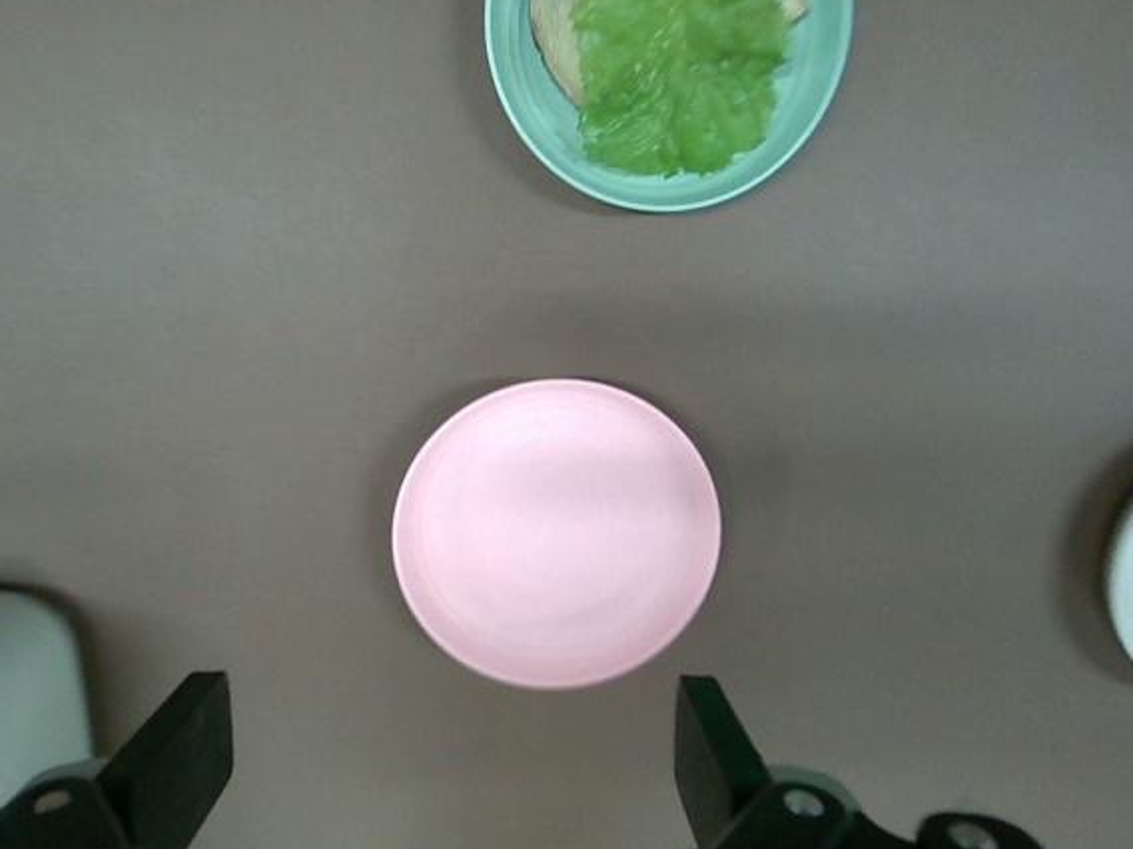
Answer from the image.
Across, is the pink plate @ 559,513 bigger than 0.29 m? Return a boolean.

False

